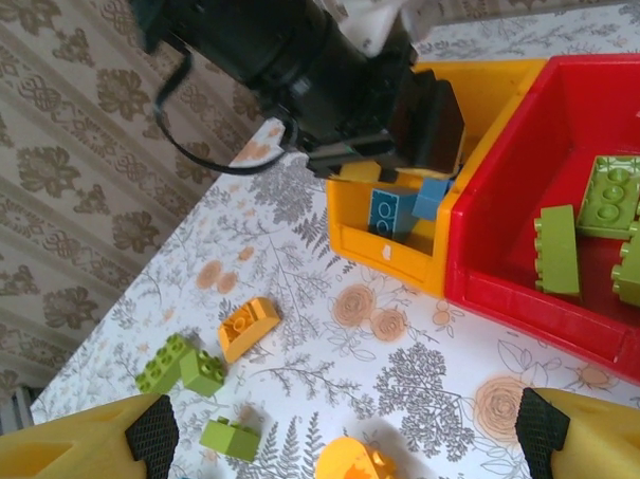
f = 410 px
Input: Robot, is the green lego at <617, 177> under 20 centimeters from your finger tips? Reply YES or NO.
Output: NO
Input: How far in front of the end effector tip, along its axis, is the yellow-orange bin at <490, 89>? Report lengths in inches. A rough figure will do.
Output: roughly 11 inches
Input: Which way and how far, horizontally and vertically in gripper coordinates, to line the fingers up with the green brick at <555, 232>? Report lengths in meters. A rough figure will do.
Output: 0.14 meters right; 0.03 meters down
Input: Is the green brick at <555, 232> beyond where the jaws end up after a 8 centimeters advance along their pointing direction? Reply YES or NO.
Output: YES
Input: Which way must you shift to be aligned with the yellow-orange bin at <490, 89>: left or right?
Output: right
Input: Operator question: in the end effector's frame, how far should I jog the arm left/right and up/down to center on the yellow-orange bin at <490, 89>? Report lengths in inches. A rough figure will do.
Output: 5 inches right; 2 inches up
